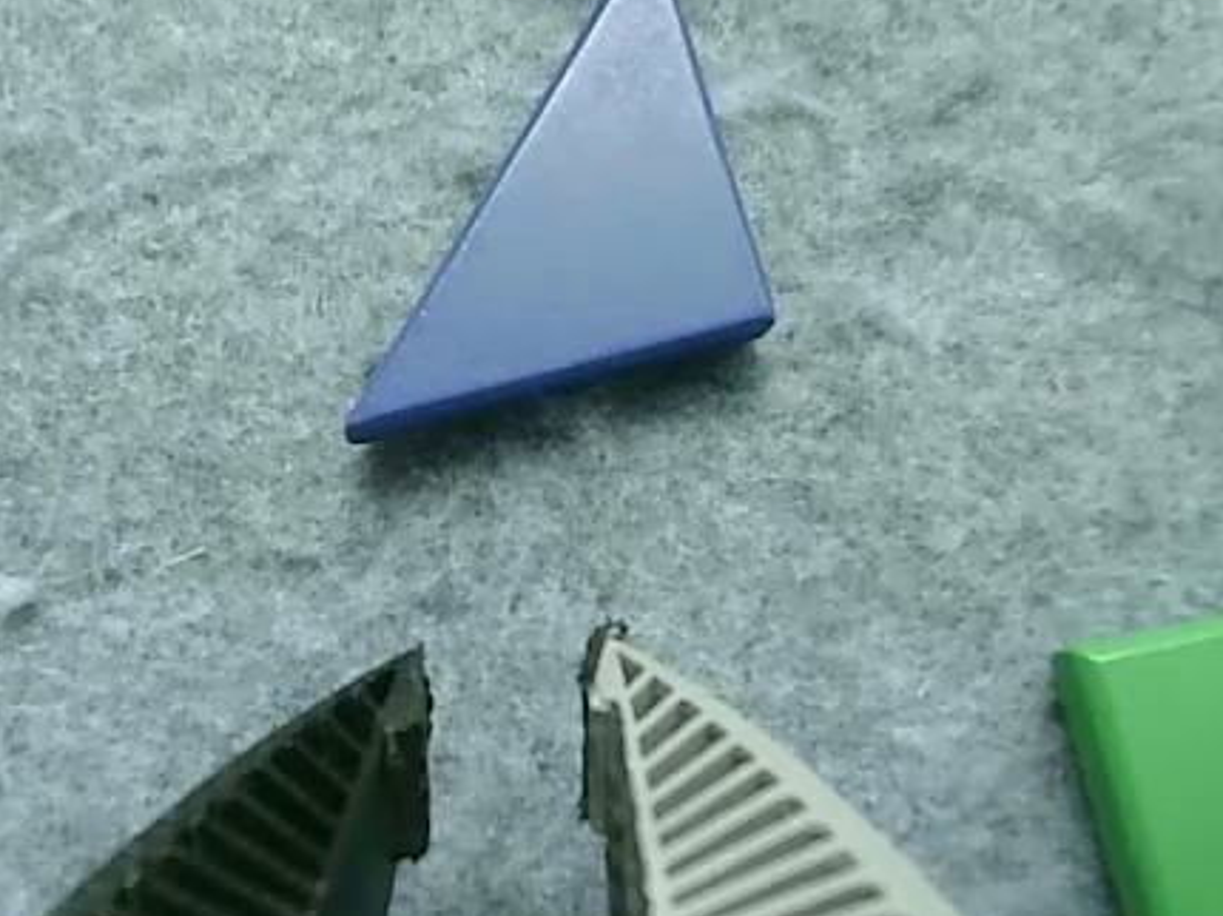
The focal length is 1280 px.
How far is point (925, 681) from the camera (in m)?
0.136
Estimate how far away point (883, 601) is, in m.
0.137
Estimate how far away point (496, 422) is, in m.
0.143
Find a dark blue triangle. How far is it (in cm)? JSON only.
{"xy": [598, 246], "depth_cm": 13.6}
